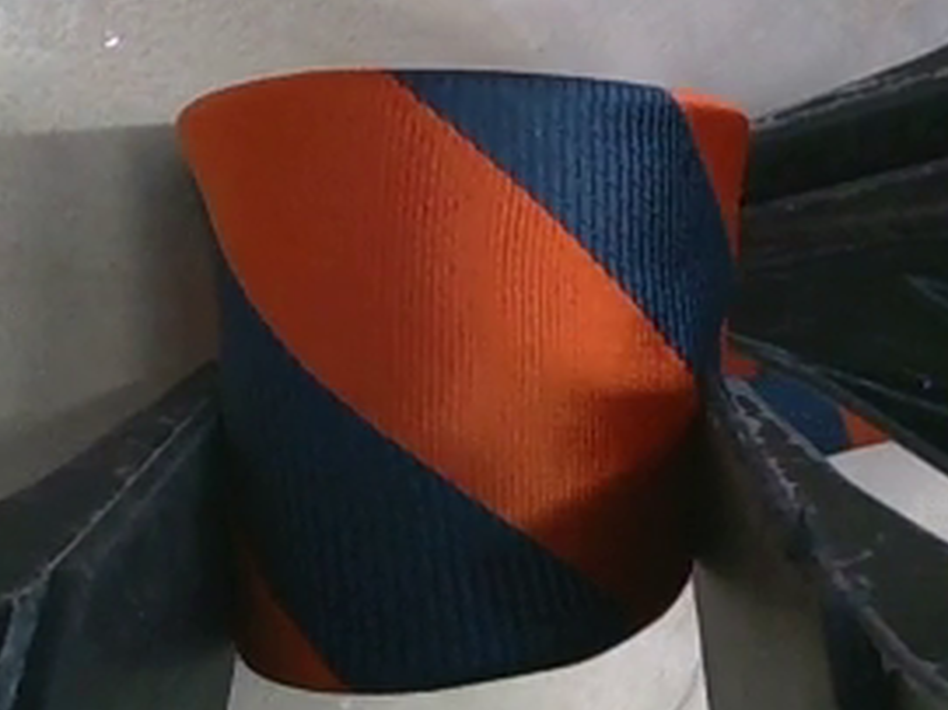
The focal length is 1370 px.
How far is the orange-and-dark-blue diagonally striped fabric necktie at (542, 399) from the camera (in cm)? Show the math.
True size ≈ 5.3 cm
Edges: (505, 74), (573, 658)
Size in the image = sqrt((573 - 505)^2 + (658 - 74)^2) = 588 px
Depth = focal length * true size / size in the image = 1370 * 5.3 / 588 = 12.3 cm
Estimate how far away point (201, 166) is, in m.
0.130
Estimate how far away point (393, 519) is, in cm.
11.9
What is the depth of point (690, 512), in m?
0.133
